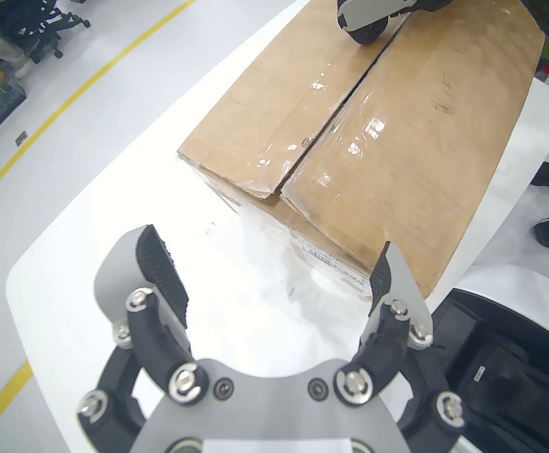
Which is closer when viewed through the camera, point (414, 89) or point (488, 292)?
point (414, 89)

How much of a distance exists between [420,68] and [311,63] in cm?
9.8

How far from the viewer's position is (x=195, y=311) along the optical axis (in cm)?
32.7

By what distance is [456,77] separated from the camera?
0.578ft

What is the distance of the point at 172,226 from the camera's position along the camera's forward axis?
38.1cm

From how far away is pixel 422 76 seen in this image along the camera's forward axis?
0.179 metres

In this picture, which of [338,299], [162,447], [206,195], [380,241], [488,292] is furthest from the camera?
[488,292]

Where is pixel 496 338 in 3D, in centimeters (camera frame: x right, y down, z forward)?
(58.8, 29.5, 53.4)

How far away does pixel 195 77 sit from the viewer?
1.430 metres

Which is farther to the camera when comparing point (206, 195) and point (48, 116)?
point (48, 116)

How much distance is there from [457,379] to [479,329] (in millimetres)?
145

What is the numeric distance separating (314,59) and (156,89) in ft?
5.502

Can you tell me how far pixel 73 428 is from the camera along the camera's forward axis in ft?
0.980

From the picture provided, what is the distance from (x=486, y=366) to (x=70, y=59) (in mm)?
3296

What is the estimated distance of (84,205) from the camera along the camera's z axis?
43.0cm

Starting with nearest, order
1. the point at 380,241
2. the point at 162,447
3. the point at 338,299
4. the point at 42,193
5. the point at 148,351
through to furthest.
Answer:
1. the point at 162,447
2. the point at 148,351
3. the point at 380,241
4. the point at 338,299
5. the point at 42,193

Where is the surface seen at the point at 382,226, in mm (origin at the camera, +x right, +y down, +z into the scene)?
(76, 0, 156)

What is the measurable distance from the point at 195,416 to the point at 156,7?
2820 mm

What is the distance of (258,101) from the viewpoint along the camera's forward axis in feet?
0.718

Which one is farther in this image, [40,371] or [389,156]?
[40,371]

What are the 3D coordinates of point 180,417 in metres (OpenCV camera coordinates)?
(-0.023, 0.046, 0.050)

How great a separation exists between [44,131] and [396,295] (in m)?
2.455

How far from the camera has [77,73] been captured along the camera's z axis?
1729mm
